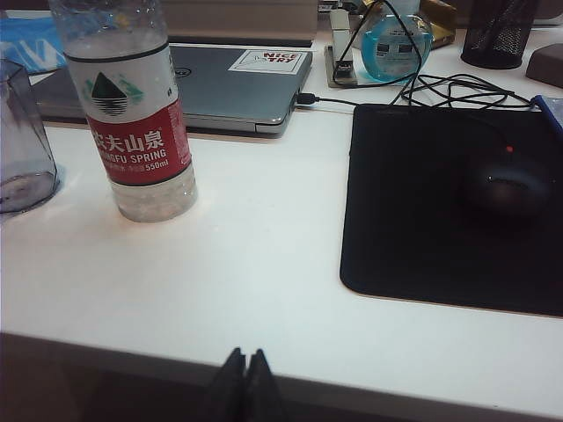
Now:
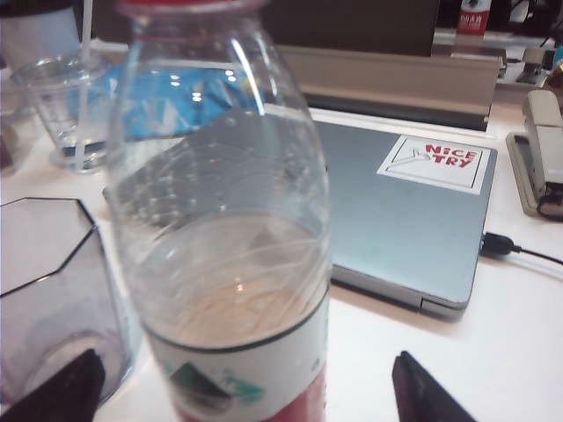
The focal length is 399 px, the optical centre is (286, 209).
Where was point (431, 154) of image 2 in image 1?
[267, 57]
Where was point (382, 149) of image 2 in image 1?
[232, 58]
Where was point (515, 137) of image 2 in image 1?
[328, 47]
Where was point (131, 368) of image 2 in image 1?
[61, 186]
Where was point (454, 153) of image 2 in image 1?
[283, 56]
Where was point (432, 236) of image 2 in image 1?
[263, 95]
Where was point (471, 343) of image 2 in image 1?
[286, 144]
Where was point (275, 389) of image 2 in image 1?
[149, 95]
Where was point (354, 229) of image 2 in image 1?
[212, 98]
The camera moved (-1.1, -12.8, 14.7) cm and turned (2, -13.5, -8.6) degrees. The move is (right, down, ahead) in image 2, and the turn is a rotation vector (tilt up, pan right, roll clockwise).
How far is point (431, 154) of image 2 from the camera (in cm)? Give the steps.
Same point in image 1: (267, 57)
Lens distortion: small
With the camera's turn undone = (267, 57) rotated by (-2, 13.5, 8.6) degrees = (384, 75)
Disparity in y = 75 − 154 = -79 px
Pixels from centre = 75 − 209 = -134 px
Depth = (focal length × move down − pixels from centre × move ahead) / disparity = (399 × (-12.8) − (-134) × 14.7) / (-79) = (-5107.2 − (-1969.8)) / (-79) = -3137.4 / (-79) = 39.7 cm
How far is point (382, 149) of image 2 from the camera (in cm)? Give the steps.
Same point in image 1: (232, 58)
Lens distortion: small
With the camera's turn undone = (232, 58) rotated by (-2, 13.5, 8.6) degrees = (348, 74)
Disparity in y = 74 − 149 = -75 px
Pixels from centre = 74 − 209 = -135 px
Depth = (focal length × move down − pixels from centre × move ahead) / disparity = (399 × (-12.8) − (-135) × 14.7) / (-75) = (-5107.2 − (-1984.5)) / (-75) = -3122.7 / (-75) = 41.6 cm
